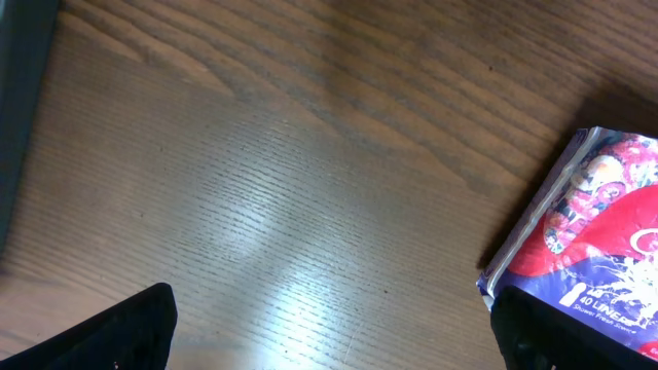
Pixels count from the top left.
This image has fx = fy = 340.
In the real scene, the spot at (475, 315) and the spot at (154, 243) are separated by 24.3 cm, point to point.
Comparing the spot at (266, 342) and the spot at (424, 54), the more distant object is the spot at (266, 342).
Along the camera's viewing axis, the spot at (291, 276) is 24.5 cm out.
